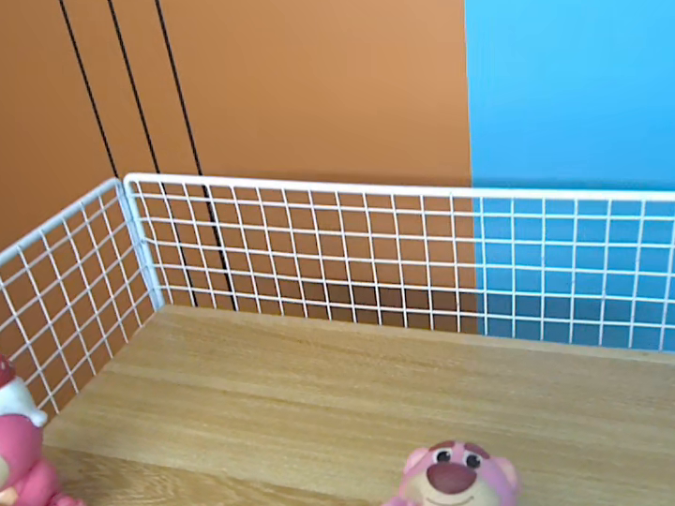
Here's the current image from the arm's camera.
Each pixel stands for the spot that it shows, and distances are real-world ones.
- Distance of pixel 36,104 relative to pixel 487,118?
- Roughly 33.5 centimeters
- Now find how far pixel 162,473 is from pixel 538,500.
- Roughly 13.9 centimeters
- Let me know the depth of pixel 162,473.
- Roughly 25.2 centimeters
